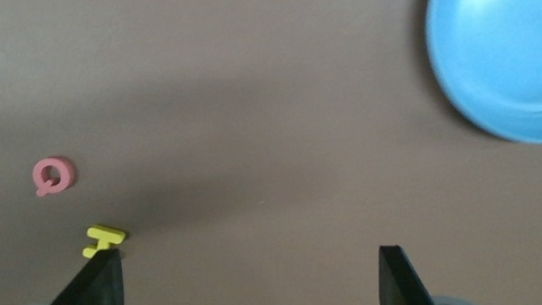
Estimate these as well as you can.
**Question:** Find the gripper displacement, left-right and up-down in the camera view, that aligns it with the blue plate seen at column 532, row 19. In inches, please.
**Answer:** 9in to the right; 4in up

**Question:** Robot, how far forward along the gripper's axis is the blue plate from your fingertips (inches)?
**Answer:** Approximately 8in

